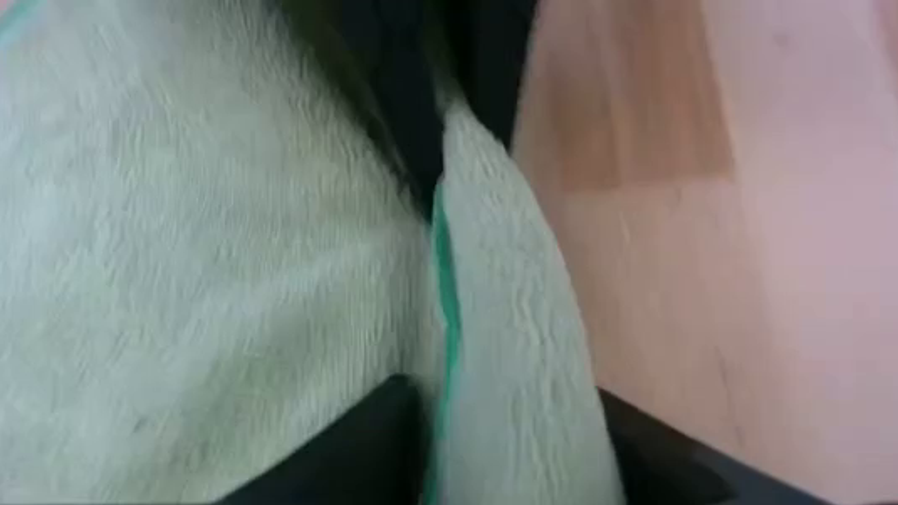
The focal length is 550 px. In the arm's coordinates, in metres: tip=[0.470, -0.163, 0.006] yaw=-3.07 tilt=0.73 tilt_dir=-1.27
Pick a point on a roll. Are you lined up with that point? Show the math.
Roll: at (507, 415)
Going straight down, the gripper lands at: (477, 399)
Offset right in the image ~ 0.008 m
Offset up in the image ~ -0.006 m
Image right, in the arm's axes = (cos(yaw), sin(yaw)) = (cos(-3.07), sin(-3.07)) = (-0.997, -0.072)
Image up, in the arm's axes = (-sin(yaw), cos(yaw)) = (0.072, -0.997)
Move = offset right * image right + offset up * image up = 0.008 * (-0.997, -0.072) + (-0.006) * (0.072, -0.997) = (-0.008, 0.005) m
Target = tip + move = (0.470, -0.163) + (-0.008, 0.005) = (0.462, -0.158) m
Length of the move = sqrt((-0.008)**2 + 0.005**2) = 0.009 m
Lined up (within 0.02 m)? 0.009 < 0.02, so yes
